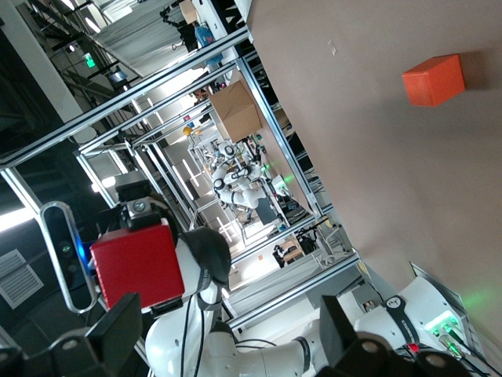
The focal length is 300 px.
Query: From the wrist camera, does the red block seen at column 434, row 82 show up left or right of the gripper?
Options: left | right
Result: right
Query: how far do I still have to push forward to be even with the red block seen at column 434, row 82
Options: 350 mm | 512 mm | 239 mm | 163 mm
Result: 239 mm
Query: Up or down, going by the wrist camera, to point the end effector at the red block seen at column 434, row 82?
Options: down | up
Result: up
